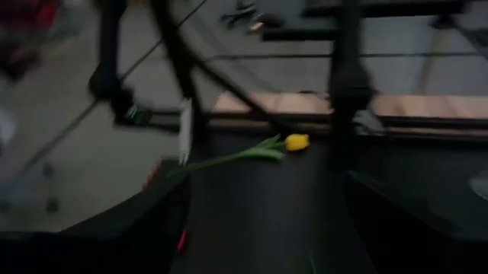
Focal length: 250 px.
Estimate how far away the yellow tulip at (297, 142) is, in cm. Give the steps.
Actual span ≈ 5.3 cm
Opposite edges: (285, 142), (309, 142)
Span in the image = 309 - 285 = 24 px
Distance = focal length · actual span / span in the image = 250 · 5.3 / 24 = 55.2 cm
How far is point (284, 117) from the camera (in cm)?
63.4
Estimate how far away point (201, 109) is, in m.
0.62
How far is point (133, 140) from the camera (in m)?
2.01
